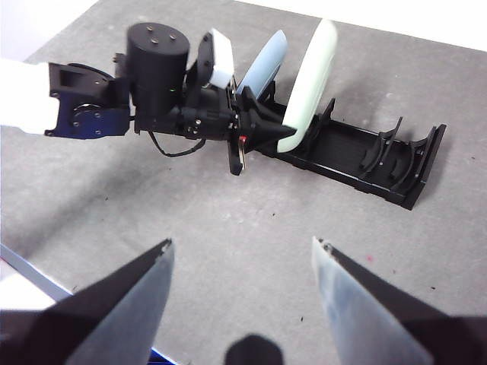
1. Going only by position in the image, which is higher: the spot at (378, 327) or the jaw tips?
The jaw tips
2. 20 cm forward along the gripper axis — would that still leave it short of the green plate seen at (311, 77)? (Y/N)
Y
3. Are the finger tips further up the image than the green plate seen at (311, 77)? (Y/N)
N
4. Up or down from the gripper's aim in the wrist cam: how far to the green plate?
Up by 3.9 cm
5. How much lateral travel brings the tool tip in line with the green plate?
Right by 7.8 cm
